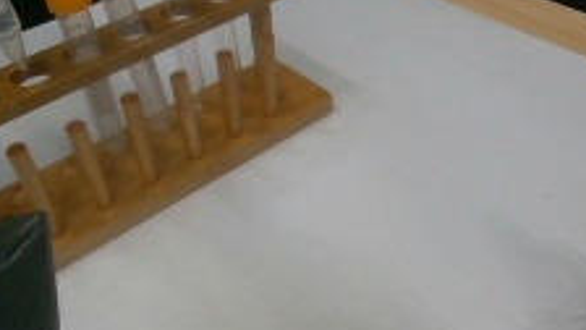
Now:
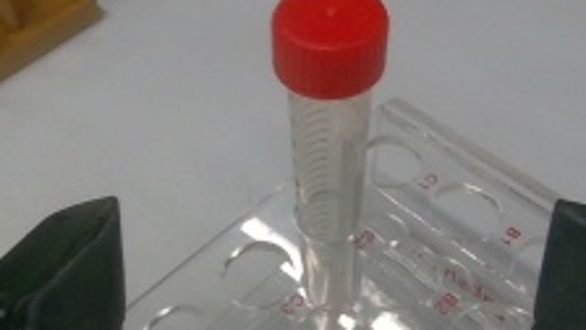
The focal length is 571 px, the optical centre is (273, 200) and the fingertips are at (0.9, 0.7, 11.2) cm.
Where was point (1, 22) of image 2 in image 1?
[262, 109]
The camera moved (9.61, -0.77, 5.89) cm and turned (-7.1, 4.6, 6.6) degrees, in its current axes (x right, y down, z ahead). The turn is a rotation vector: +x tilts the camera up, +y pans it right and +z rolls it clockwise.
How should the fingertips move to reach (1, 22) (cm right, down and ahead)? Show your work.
Match in image 1: (262, 109)
Lens distortion: small
Corrected for the turn = (262, 109) rotated by (7.1, -4.6, -6.6) degrees = (200, 39)
Shift in x = 200 - 1 = 199 px
Pixels from centre = 200 - 273 = -73 px
Depth = (focal length · move right - pixels from centre · move ahead) / shift = (571 · 9.61 - (-73) · 5.89) / 199 = (5487.31 - (-429.97)) / 199 = 5917.28 / 199 = 29.7 cm
Right of the camera ≈ -14.3 cm
Down from the camera ≈ -9.4 cm
From the fingertips = (right, down, depth) - fingertips = (-14.3, -9.4, 29.7) - (0.9, 0.7, 11.2) = (-15.2, -10.1, 18.5) cm
If I closed now, would that point be between the fingertips? no
